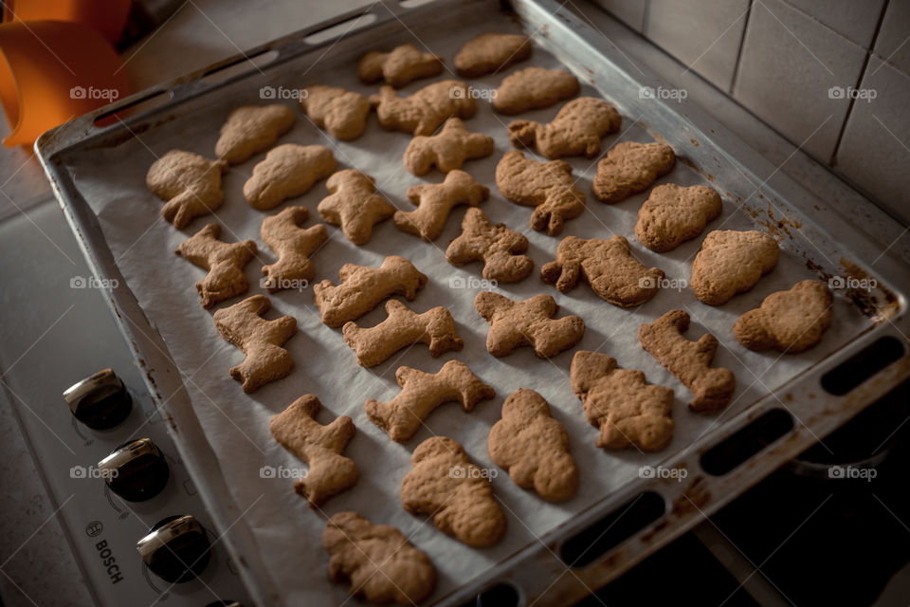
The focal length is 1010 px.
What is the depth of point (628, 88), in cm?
72.7
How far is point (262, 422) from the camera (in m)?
0.623
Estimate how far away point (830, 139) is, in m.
0.673
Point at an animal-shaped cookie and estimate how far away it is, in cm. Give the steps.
Location: (426, 397)
Opposite edges: (370, 420), (477, 377)
Span in pixels = sqrt((477 - 370)^2 + (420 - 377)^2) = 115 px
Physical span ≈ 7.0 cm
Depth = focal length * physical span / span in pixels = 1010 * 7.0 / 115 = 61.5 cm
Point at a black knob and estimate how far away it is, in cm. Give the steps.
Location: (175, 549)
Opposite edges: (137, 550), (210, 546)
Span in pixels = sqrt((210 - 137)^2 + (550 - 546)^2) = 73 px
Physical span ≈ 3.9 cm
Depth = focal length * physical span / span in pixels = 1010 * 3.9 / 73 = 54.0 cm
